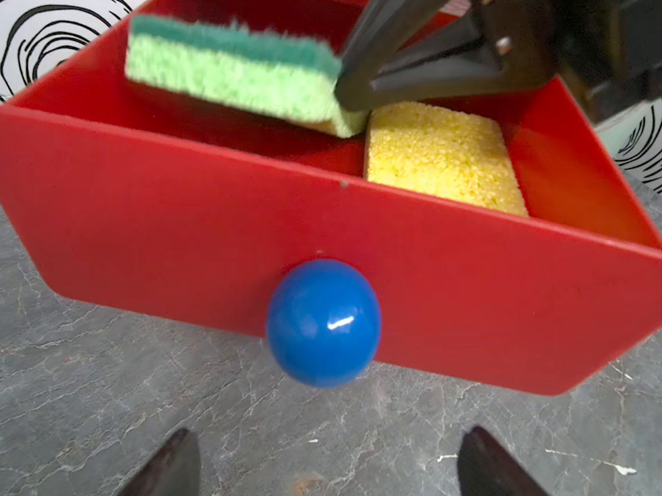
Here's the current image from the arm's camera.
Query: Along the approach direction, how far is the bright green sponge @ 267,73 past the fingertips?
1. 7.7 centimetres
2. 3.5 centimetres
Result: 1.
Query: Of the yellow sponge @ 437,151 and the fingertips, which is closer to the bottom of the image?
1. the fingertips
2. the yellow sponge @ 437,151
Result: 1.
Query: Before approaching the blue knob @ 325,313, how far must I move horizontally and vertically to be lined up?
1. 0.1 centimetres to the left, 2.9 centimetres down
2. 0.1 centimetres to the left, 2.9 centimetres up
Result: 2.
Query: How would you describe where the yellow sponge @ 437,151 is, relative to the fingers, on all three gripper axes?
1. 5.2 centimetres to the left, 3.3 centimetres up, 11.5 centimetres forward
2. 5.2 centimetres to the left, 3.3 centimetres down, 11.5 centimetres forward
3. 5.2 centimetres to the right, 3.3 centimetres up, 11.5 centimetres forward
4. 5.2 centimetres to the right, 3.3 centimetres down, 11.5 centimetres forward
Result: 3.
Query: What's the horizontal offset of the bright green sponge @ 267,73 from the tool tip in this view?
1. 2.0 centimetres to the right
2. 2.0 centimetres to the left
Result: 2.
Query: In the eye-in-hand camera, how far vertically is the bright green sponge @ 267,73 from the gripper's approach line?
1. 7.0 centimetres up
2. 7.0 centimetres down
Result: 1.
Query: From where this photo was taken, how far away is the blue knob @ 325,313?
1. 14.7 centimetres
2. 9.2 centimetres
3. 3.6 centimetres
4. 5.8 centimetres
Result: 2.
